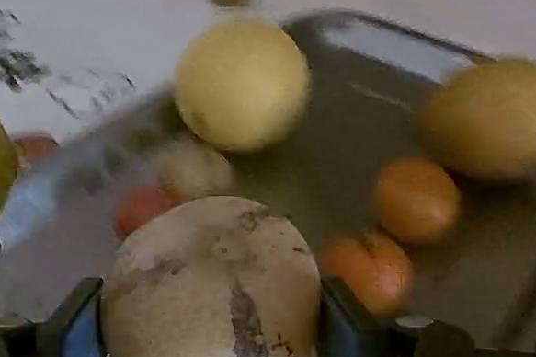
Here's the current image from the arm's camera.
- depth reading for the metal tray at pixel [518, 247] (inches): 10
